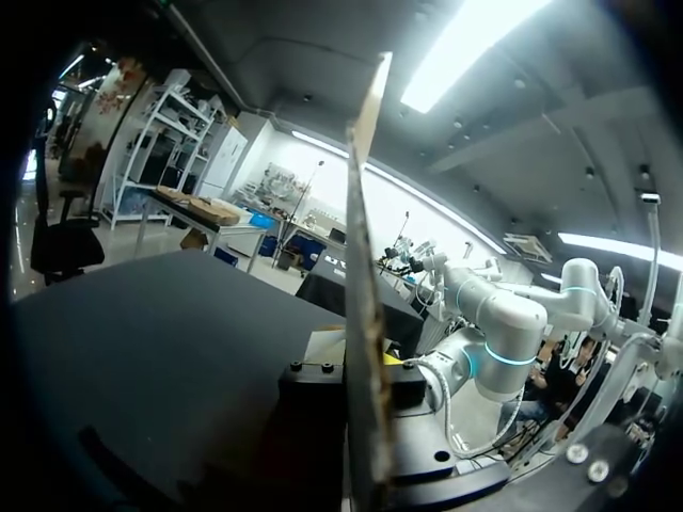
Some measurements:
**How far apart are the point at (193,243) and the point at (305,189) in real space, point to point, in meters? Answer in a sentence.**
The point at (305,189) lies at a distance from the point at (193,243) of about 3.13 m.

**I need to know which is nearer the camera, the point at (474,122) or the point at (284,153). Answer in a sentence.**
In this photo, of the point at (474,122) and the point at (284,153), the one closer to the camera is the point at (474,122).

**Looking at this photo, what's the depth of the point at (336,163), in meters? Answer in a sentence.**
The range from the camera to the point at (336,163) is 4.52 m.

